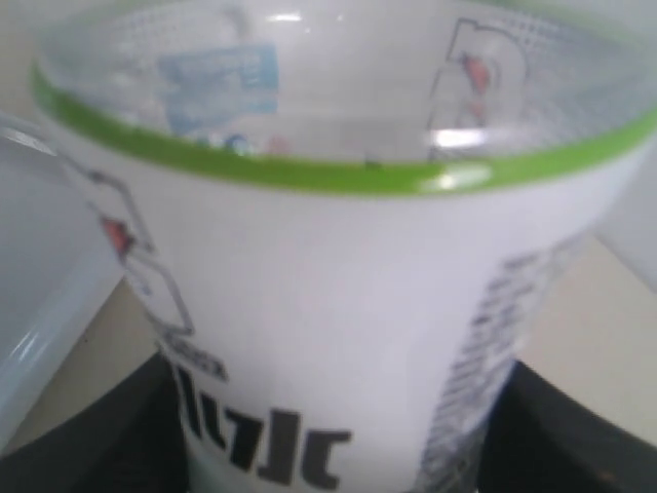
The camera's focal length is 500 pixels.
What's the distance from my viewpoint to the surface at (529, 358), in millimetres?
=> About 249 millimetres
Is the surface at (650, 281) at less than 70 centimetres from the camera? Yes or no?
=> Yes
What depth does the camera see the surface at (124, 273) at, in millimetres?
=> About 203 millimetres
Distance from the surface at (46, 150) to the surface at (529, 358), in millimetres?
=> About 247 millimetres
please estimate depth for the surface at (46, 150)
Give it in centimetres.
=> About 23.1 centimetres
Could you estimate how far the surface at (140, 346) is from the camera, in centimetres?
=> About 18.4 centimetres
